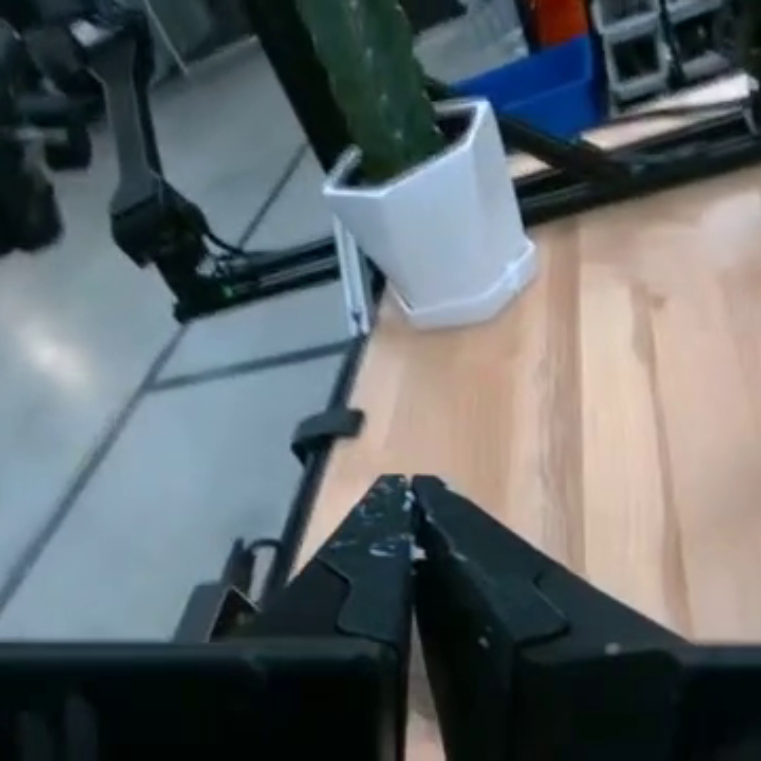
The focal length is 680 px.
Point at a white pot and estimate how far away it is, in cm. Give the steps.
Pixel: (434, 223)
Edge pixels: (370, 258), (512, 187)
Apparent span = √((512 − 370)² + (258 − 187)²) = 159 px
Real span ≈ 12.5 cm
Depth = focal length × real span ÷ apparent span = 680 × 12.5 ÷ 159 = 53.5 cm
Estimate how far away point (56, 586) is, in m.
1.904
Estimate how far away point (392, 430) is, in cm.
51.5
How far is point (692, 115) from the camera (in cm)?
63.4
